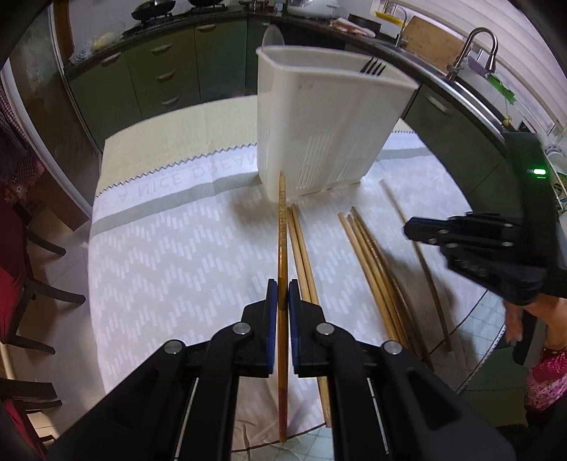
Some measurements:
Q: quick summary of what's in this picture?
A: Two black grippers reach over a kitchen table with a patterned cloth, several thin wooden sticks and a white container with a slotted top.
Q: Estimate depth: the spot at (318, 55). Roughly is fine.
A: About 150 millimeters
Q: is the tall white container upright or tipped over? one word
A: Upright
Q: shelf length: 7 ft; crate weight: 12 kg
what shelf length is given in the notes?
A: 7 ft
Q: Given the white slotted utensil holder near (319, 121) and the white patterned cloth near (177, 255), return the one closer to the camera.
A: The white slotted utensil holder
Q: Can you measure the point near (372, 66) to the dark wooden chopstick near (282, 227)? Roughly is fine.
A: About 197 millimeters
Q: Could you estimate how far the spot at (391, 94) is from the camera? Roughly is fine.
A: About 144 millimeters
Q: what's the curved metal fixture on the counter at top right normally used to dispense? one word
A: Water
